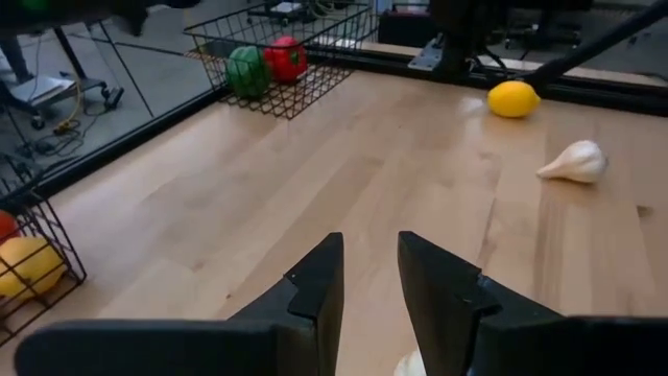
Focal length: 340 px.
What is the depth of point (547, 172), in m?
0.41
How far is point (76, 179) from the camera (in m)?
0.44
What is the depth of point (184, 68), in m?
3.13
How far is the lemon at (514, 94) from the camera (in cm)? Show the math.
Actual size ~ 5.5 cm
Edges: (514, 80), (514, 117)
Size in the image = 117 - 80 = 37 px
Distance from the camera = focal length * actual size / size in the image = 340 * 5.5 / 37 = 50.5 cm
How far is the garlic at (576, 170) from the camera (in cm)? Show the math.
Actual size ~ 4.2 cm
Edges: (561, 152), (585, 182)
Size in the image = sqrt((585 - 561)**2 + (182 - 152)**2) = 38 px
Distance from the camera = focal length * actual size / size in the image = 340 * 4.2 / 38 = 37.6 cm
